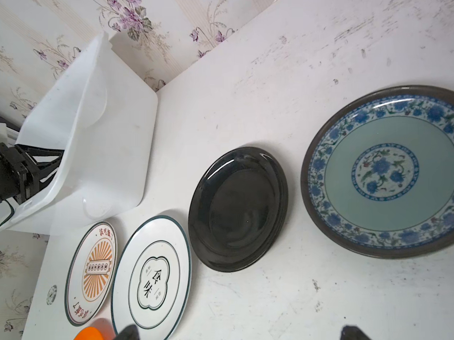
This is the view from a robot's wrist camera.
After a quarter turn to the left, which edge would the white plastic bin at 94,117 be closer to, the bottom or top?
Bottom.
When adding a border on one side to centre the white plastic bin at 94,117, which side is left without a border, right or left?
Right.
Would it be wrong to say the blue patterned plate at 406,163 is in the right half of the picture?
No.
